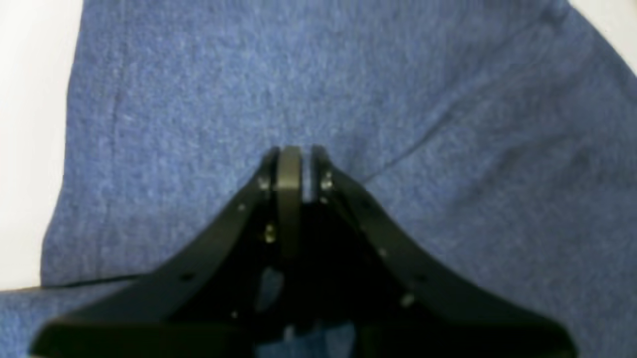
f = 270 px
distance camera the point at (11,54)
(Unit: centimetres) Tell me briefly.
Somewhere near 13.4 cm.
distance camera the point at (337,199)
(Unit: centimetres) Tell me briefly.
Somewhere near 8.8 cm.
distance camera the point at (617,21)
(Unit: centimetres) Tell me briefly.
Somewhere near 14.8 cm.
distance camera the point at (43,50)
(Unit: centimetres) Tell me briefly.
Somewhere near 13.7 cm.
distance camera the point at (14,27)
(Unit: centimetres) Tell me briefly.
Somewhere near 13.6 cm.
